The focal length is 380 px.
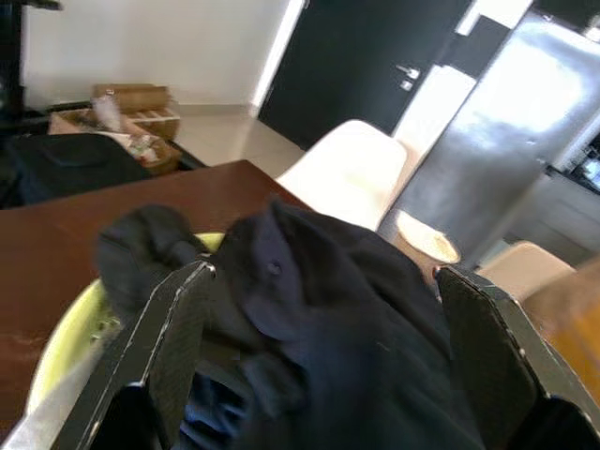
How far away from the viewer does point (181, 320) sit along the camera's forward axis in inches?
3.31

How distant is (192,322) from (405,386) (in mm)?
115

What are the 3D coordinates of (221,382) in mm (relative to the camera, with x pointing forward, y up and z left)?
(183, -76, 39)

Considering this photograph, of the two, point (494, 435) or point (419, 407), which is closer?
point (494, 435)

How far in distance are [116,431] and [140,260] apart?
0.653 ft

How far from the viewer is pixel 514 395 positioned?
0.072m

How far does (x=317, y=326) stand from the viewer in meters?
0.196

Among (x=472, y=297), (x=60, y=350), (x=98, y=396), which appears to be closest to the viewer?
(x=98, y=396)

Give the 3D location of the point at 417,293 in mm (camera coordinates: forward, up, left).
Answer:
(273, -50, -82)

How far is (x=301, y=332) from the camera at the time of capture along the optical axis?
19.7 centimetres

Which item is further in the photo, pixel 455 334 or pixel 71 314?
pixel 71 314

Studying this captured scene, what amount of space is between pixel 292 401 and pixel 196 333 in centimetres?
10.0

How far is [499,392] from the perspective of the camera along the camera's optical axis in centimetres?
7.7

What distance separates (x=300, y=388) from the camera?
18.0 centimetres

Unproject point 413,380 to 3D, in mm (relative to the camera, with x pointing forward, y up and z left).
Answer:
(173, -71, -51)

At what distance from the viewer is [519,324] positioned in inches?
3.07

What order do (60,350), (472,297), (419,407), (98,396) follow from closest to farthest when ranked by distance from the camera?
(98,396)
(472,297)
(419,407)
(60,350)

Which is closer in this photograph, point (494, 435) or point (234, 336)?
point (494, 435)

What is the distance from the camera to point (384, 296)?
0.828 feet

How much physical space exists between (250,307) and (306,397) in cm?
6.3

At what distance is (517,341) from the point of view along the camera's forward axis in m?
0.074

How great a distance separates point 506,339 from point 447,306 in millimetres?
31
